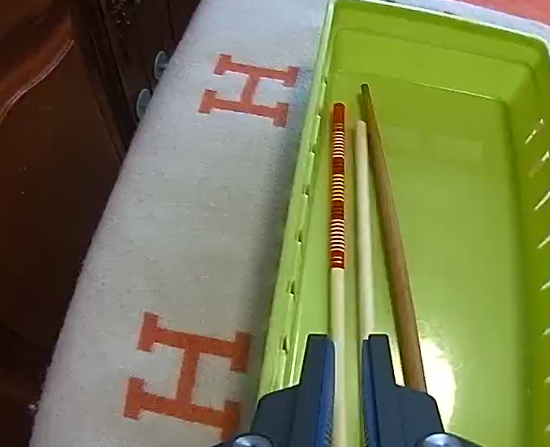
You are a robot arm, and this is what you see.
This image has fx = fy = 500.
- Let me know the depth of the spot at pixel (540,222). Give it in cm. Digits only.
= 20.3
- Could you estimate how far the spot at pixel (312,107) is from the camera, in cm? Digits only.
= 19.4
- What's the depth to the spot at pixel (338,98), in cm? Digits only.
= 25.4
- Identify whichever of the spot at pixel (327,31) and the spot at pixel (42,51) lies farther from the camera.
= spot at pixel (42,51)
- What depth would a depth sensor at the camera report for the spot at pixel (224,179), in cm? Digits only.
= 23.3
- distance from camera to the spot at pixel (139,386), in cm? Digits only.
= 18.8
